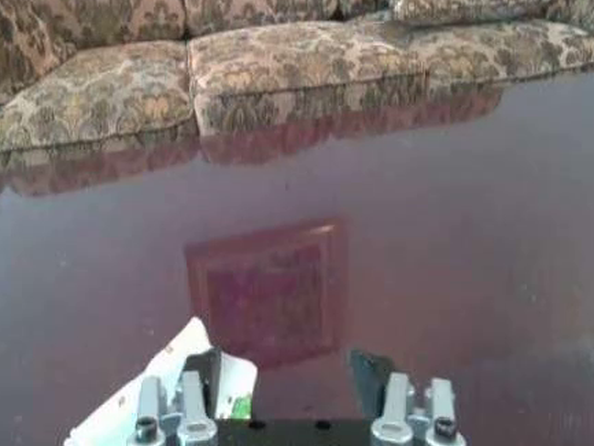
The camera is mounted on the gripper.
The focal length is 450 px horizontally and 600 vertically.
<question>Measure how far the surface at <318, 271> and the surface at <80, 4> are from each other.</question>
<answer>128.9 centimetres.</answer>
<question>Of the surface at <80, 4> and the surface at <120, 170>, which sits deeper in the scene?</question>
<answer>The surface at <80, 4>.</answer>
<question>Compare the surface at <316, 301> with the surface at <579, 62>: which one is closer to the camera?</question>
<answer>The surface at <316, 301>.</answer>
